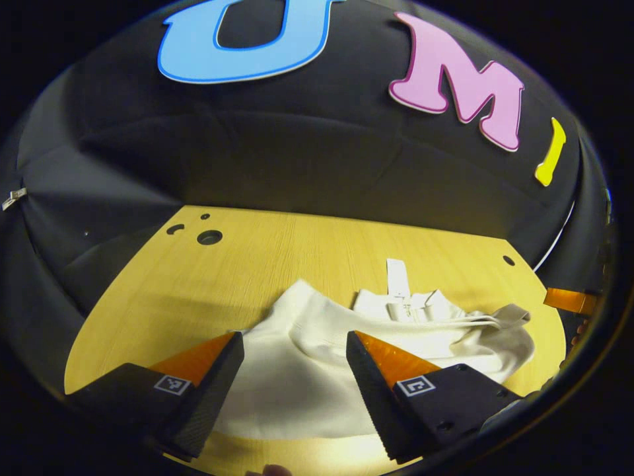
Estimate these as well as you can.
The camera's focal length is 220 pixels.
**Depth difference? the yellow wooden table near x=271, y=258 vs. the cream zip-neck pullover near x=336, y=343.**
13.4 centimeters.

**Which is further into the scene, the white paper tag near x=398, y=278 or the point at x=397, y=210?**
The point at x=397, y=210.

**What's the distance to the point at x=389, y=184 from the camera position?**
40.1 centimeters.

